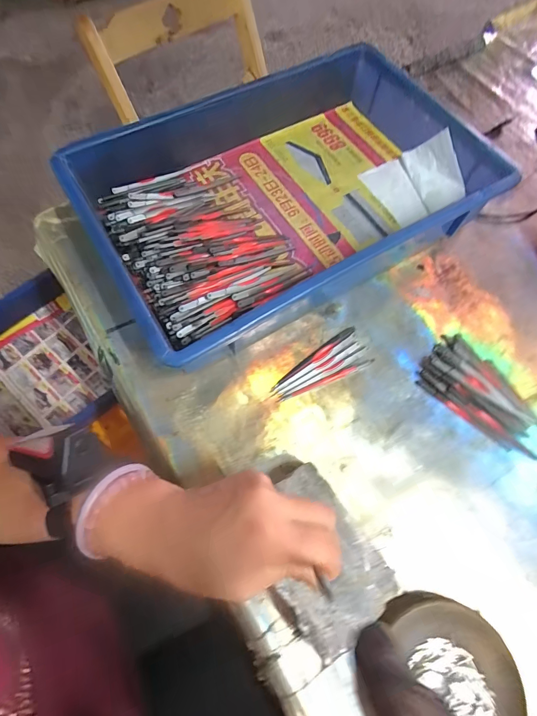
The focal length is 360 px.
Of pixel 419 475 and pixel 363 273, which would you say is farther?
pixel 363 273

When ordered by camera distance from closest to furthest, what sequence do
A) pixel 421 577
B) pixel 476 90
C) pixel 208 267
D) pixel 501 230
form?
1. pixel 421 577
2. pixel 208 267
3. pixel 501 230
4. pixel 476 90

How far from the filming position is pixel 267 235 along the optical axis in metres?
0.42

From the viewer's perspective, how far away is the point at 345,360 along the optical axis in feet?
1.23

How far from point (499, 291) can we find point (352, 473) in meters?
0.28

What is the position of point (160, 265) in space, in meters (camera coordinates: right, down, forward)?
(-0.110, -0.094, 0.366)

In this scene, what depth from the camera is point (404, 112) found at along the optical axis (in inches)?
18.42

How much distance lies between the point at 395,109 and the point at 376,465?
0.46m

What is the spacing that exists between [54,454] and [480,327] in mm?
418

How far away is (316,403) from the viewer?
0.36 metres

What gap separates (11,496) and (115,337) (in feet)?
0.59

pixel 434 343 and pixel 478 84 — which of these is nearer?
pixel 434 343

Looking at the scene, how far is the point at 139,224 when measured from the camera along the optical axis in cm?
39.0

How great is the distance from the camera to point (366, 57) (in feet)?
1.57

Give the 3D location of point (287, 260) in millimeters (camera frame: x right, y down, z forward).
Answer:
(22, -112, 411)

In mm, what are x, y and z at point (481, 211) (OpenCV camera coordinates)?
(270, -185, 455)

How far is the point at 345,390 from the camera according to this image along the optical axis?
365 mm

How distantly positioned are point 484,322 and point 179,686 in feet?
1.64

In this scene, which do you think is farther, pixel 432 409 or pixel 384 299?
pixel 384 299

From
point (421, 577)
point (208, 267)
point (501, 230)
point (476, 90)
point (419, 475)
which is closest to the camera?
point (421, 577)

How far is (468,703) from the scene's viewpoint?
270mm

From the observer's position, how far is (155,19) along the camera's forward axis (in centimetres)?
64.0

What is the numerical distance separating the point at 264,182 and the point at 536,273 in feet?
1.15
